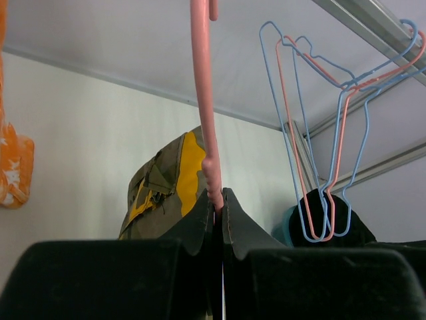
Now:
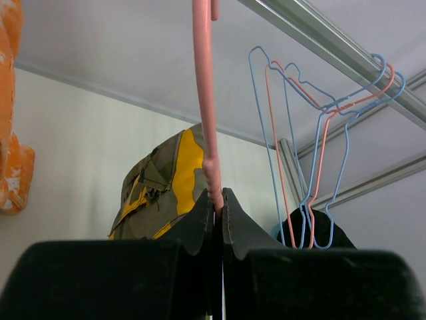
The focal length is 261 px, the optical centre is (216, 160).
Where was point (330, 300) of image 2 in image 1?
on the gripper
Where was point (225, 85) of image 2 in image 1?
[232, 64]
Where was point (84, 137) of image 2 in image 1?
[85, 126]
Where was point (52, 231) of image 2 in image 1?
[56, 225]
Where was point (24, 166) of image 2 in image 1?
[23, 158]
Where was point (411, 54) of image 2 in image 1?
out of view
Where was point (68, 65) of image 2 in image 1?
[64, 50]
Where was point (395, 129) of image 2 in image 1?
[415, 107]
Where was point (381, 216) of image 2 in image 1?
[399, 199]
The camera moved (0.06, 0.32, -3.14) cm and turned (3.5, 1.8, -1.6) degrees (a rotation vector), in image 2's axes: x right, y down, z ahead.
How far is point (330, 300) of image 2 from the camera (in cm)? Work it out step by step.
Same point in image 1: it moves with the camera, so can't triangulate
Estimated depth ≈ 3.0 cm
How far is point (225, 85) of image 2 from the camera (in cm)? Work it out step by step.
Same point in image 1: (232, 64)
Lens distortion: small
Corrected for the turn = (232, 64) rotated by (-3.5, -1.8, 1.6) degrees = (226, 82)
Shift in y = 82 − 85 = -3 px, too small to triangulate
Estimated depth ≈ 75.1 cm
